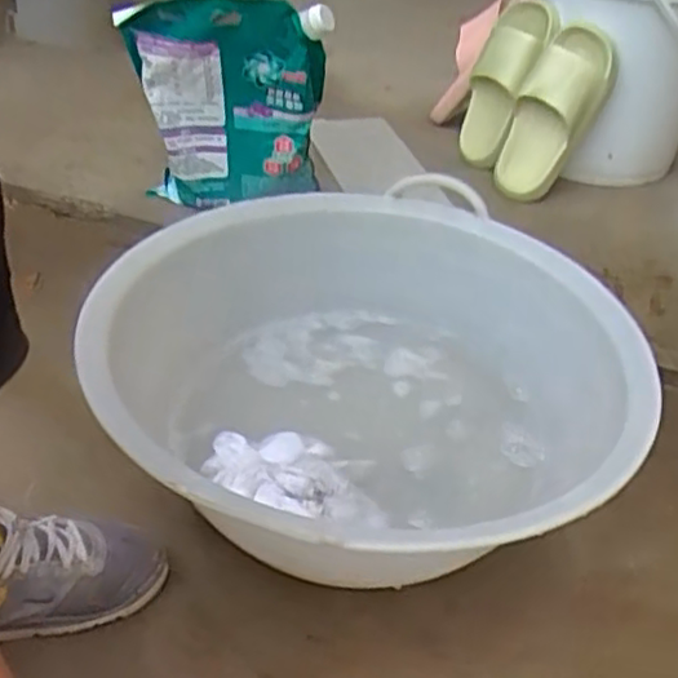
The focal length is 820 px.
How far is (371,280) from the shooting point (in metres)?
1.039

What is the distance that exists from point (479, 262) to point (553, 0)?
55.8cm

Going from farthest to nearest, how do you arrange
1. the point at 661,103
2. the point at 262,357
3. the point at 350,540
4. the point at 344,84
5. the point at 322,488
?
1. the point at 344,84
2. the point at 661,103
3. the point at 262,357
4. the point at 322,488
5. the point at 350,540

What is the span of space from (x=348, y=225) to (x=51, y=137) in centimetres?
62.7

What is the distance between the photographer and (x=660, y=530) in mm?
833

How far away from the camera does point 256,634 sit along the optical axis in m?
0.718

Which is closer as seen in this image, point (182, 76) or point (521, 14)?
point (182, 76)

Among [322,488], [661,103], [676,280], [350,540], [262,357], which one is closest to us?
[350,540]

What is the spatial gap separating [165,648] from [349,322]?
1.522 feet

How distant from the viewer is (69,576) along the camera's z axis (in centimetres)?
67.6

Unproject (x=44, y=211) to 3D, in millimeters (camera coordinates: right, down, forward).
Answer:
(-441, -192, 1223)

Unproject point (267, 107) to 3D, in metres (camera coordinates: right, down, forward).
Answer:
(-0.096, -0.311, 1.095)

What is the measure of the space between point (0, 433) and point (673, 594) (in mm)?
679

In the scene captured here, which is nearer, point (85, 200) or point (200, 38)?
point (200, 38)

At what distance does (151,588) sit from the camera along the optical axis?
72.5cm

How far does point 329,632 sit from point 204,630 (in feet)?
0.352

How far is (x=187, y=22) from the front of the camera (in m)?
1.002

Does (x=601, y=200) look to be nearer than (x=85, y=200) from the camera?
No

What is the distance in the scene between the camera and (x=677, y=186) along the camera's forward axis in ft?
4.593

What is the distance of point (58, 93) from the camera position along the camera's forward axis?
58.13 inches

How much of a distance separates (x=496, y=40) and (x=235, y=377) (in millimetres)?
738

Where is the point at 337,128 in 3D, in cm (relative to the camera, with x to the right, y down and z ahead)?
(-0.2, -37.5, 145.1)

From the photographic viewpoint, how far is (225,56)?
1.039 m
